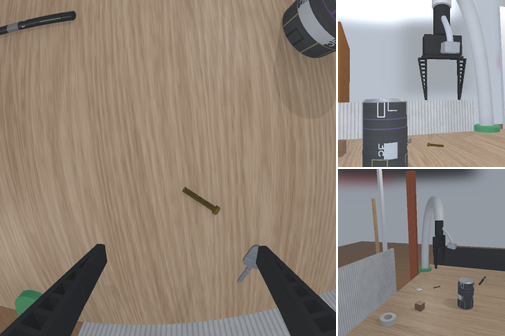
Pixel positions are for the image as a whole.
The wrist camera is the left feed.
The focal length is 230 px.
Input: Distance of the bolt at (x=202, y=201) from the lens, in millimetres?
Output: 219 millimetres
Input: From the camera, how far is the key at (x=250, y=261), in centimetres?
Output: 23.3 centimetres
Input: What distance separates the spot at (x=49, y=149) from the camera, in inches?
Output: 8.9 inches
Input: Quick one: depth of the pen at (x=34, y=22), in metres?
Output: 0.190 metres
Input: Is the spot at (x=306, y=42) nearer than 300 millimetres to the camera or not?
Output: yes
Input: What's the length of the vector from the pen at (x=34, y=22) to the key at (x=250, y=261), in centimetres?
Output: 36.6 centimetres
